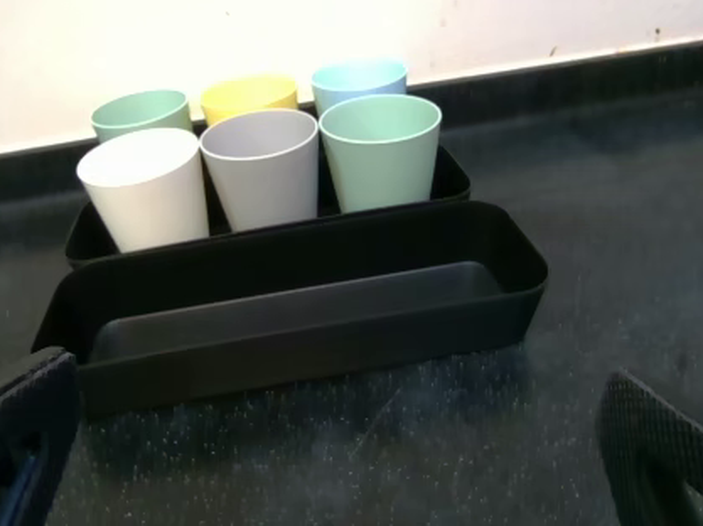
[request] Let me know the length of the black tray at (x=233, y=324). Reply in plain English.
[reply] Maybe 264 millimeters.
